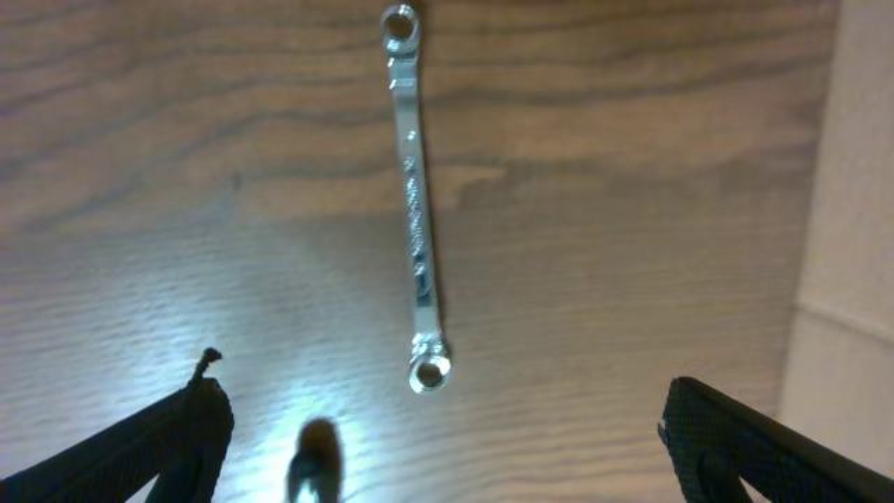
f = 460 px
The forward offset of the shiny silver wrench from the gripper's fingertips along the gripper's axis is 0.099 m.
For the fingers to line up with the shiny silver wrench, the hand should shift 0.007 m left.
